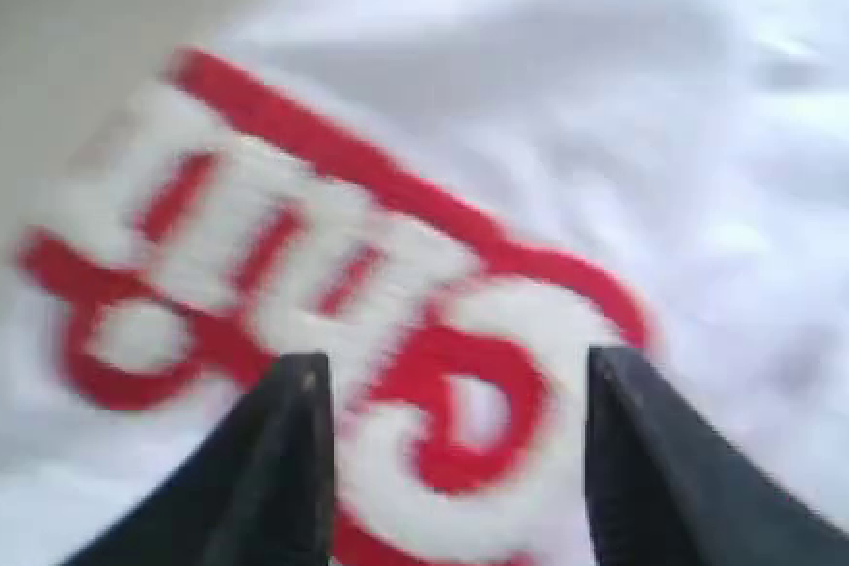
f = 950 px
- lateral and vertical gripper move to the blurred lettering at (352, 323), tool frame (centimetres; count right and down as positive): (-2.6, 5.3)
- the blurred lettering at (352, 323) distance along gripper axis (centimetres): 11.6
